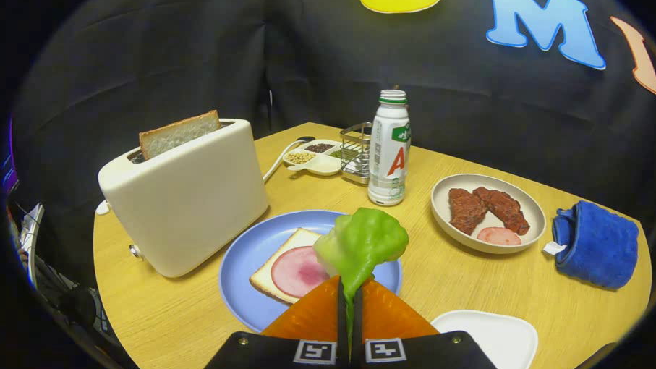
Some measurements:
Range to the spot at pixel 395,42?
55.6 centimeters
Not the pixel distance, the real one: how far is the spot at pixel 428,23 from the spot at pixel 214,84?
82.1 centimeters
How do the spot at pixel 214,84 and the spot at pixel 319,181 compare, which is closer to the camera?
the spot at pixel 319,181
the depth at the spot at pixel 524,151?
46.3 centimeters
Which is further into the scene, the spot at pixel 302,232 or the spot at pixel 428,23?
the spot at pixel 428,23
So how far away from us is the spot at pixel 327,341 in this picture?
7.1 centimeters
